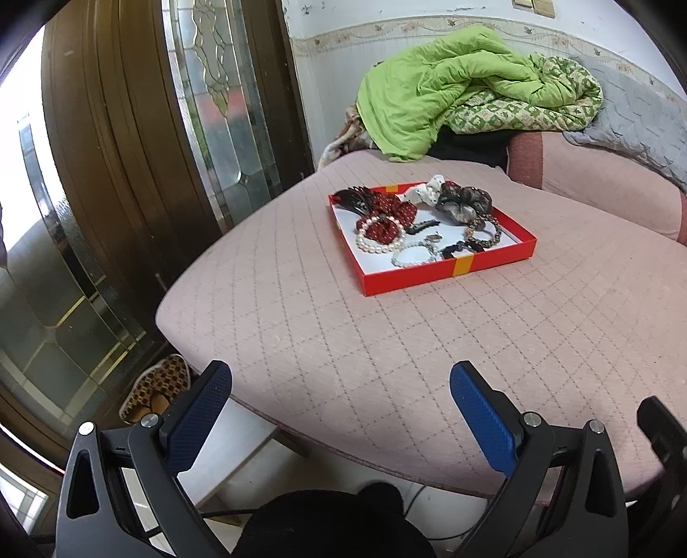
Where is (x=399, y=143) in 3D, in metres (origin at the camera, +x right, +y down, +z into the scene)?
(0.163, -0.403, 0.651)

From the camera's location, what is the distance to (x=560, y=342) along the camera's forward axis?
0.667 feet

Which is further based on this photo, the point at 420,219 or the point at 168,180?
the point at 168,180

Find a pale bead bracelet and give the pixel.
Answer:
(414, 254)

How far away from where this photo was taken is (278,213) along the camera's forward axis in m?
0.52

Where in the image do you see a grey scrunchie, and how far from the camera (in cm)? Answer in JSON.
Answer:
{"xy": [464, 202], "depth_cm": 38.3}

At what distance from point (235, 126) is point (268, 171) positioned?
246 millimetres

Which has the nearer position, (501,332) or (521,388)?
(521,388)

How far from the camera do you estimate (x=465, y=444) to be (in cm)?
16.8

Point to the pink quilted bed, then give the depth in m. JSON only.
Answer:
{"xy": [344, 344], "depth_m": 0.257}

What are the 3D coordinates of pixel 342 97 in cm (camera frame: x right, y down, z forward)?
(0.4, -85.5, 96.9)

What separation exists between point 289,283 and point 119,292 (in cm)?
60.2

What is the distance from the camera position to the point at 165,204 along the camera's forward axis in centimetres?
63.1

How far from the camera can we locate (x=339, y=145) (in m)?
0.82

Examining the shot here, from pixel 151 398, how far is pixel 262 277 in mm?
597

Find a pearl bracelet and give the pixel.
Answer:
(380, 241)

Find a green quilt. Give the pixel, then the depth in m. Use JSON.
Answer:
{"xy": [451, 86], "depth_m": 0.576}

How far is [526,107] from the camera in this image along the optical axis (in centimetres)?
47.9

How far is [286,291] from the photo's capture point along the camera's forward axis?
1.065 ft

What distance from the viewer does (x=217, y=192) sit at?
801 millimetres

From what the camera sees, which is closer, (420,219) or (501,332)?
(501,332)

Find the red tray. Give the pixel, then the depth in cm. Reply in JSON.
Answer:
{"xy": [447, 275], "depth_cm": 29.8}

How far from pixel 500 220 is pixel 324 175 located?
18.83 inches
